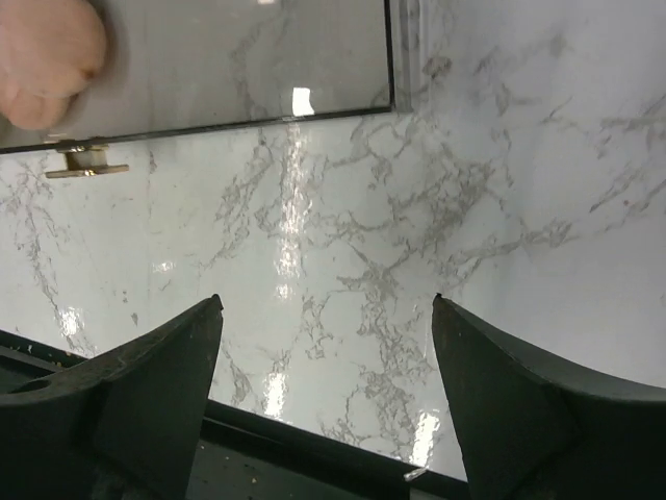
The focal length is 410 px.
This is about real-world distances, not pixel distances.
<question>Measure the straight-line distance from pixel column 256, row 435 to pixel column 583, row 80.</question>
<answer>about 287 mm</answer>
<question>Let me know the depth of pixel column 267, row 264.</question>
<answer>about 243 mm</answer>
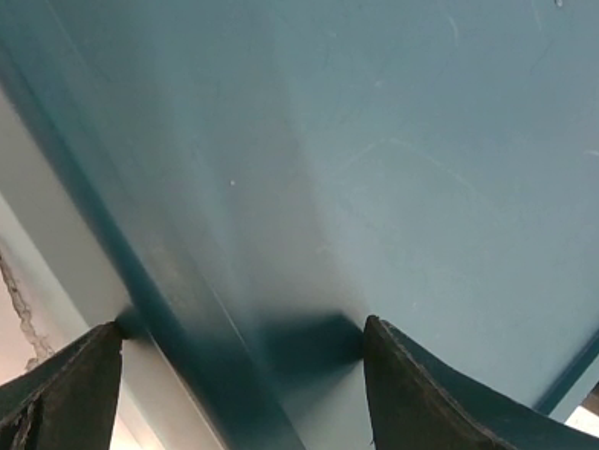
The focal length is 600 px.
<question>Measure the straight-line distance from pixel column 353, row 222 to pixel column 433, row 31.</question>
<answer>about 57 mm</answer>
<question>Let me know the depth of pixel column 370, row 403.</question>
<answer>about 142 mm</answer>
